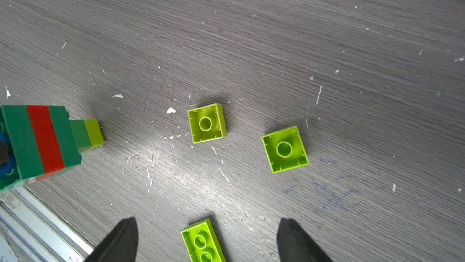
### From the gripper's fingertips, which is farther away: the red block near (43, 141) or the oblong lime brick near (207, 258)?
The red block

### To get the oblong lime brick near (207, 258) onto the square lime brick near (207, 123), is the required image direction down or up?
Up

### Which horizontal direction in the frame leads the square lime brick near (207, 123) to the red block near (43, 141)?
Left

